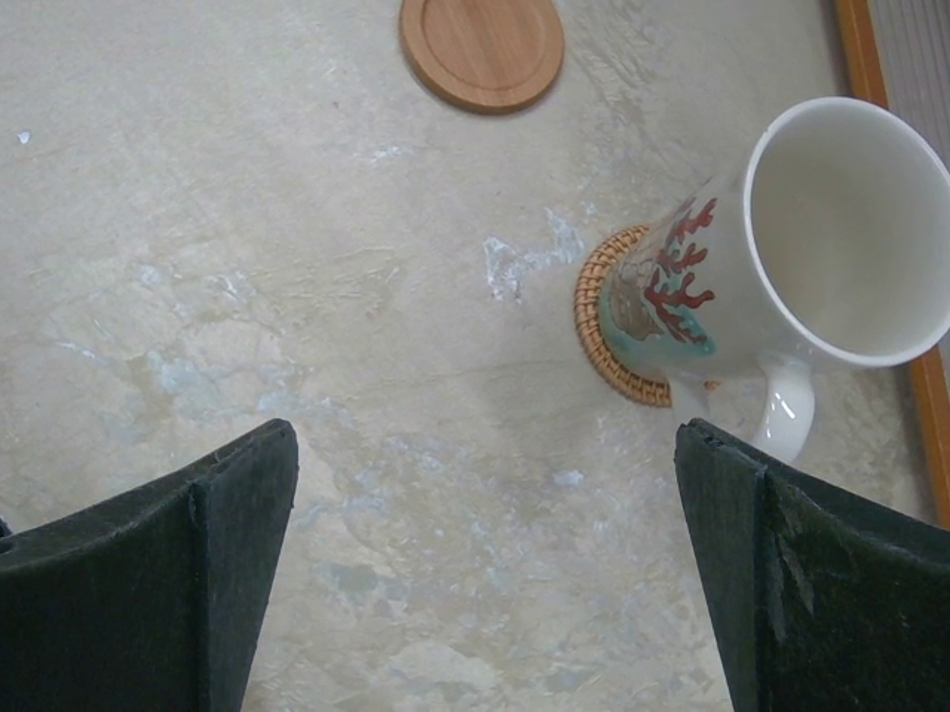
the way the woven coaster seen at [640, 389] has to move sideways to be horizontally centred in the shot: left.
From the camera's view, relative to the woven coaster seen at [640, 389], the cream mug seen at [797, 278] is on the right.
Along the image's vertical axis, the cream mug seen at [797, 278] is displaced from the woven coaster seen at [640, 389] in this direction: up.
